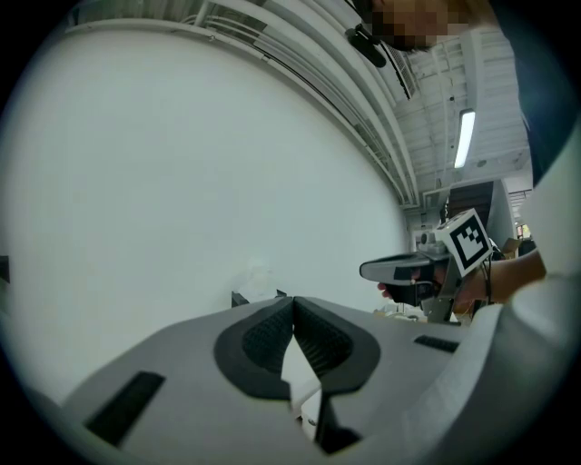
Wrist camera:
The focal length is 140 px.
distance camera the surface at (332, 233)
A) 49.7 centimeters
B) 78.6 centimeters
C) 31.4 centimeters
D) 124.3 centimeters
B
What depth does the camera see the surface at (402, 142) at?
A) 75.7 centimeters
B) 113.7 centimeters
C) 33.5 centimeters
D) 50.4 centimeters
B
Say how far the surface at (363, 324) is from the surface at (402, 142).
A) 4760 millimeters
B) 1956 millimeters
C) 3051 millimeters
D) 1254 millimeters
B
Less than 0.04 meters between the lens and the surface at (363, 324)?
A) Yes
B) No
B
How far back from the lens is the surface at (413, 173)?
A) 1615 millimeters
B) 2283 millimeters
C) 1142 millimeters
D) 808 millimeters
A
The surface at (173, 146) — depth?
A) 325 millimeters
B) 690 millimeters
A
